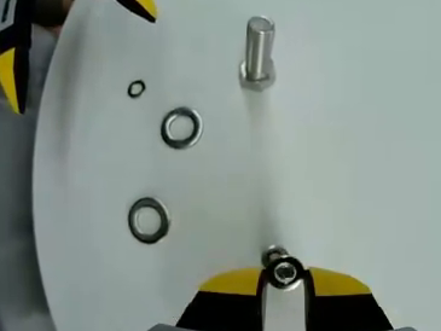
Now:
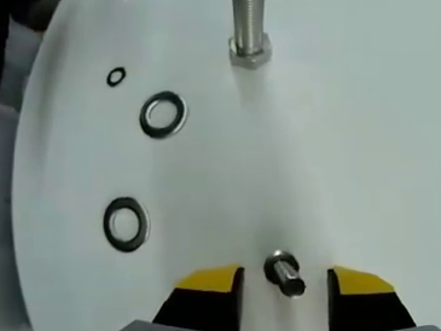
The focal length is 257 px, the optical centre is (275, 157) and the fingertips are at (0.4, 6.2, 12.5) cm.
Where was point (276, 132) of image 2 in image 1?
[277, 147]
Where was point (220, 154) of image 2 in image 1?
[230, 165]
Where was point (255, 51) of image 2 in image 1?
[262, 76]
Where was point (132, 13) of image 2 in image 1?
[149, 27]
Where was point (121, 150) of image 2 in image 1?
[142, 157]
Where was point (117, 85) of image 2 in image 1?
[138, 97]
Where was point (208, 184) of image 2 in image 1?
[220, 190]
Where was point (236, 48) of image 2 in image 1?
[245, 73]
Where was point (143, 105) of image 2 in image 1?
[162, 118]
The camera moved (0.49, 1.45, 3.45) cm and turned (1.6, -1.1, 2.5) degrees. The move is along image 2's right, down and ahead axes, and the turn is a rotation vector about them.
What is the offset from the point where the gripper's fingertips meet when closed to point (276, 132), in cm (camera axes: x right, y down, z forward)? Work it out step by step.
In image 1: (277, 147)
Lens distortion: small
Corrected for the turn = (277, 147) rotated by (-1.6, 1.1, -2.5) degrees = (282, 154)
Shift in y = 154 - 132 = 22 px
Pixels from centre = 154 - 157 = -3 px
Depth = (focal length · move down - pixels from centre · move ahead) / shift = (257 · 1.45 - (-3) · 3.45) / 22 = (372.65 - (-10.35)) / 22 = 383 / 22 = 17.4 cm
Right of the camera = (x - centre x) · depth / focal length = (276 - 275) · 17.4 / 257 = 0.1 cm
Down from the camera = (y - centre y) · depth / focal length = (132 - 157) · 17.4 / 257 = -1.7 cm
Offset = (right, down, depth) - fingertips = (0.1, -1.7, 17.4) - (0.4, 6.2, 12.5) = (-0.3, -7.9, 4.9) cm
Would the fingertips close on that exact spot? no
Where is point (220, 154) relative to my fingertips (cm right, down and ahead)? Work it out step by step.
In image 1: (230, 165)
Lens distortion: small
Corrected for the turn = (230, 165) rotated by (-1.6, 1.1, -2.5) degrees = (236, 174)
Shift in y = 174 - 154 = 20 px
Pixels from centre = 174 - 157 = 17 px
Depth = (focal length · move down - pixels from centre · move ahead) / shift = (257 · 1.45 - 17 · 3.45) / 20 = (372.65 - 58.65) / 20 = 314 / 20 = 15.7 cm
Right of the camera = (x - centre x) · depth / focal length = (220 - 275) · 15.7 / 257 = -3.4 cm
Down from the camera = (y - centre y) · depth / focal length = (154 - 157) · 15.7 / 257 = -0.2 cm
Offset = (right, down, depth) - fingertips = (-3.4, -0.2, 15.7) - (0.4, 6.2, 12.5) = (-3.8, -6.4, 3.2) cm
Would the fingertips close on that exact spot? no
